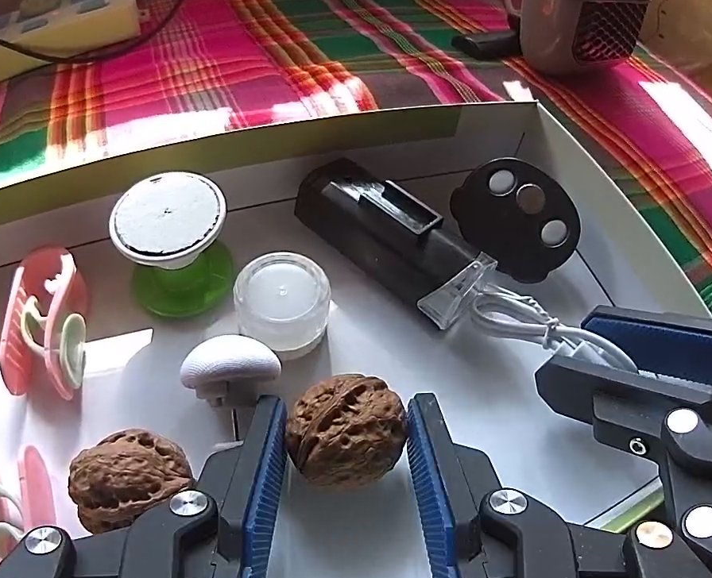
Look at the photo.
[INFO] the point at <574, 526> z distance from camera: 7.5 cm.
[INFO] the point at <509, 551> z distance from camera: 7.0 cm.
[INFO] the point at <504, 560> z distance from camera: 6.8 cm.
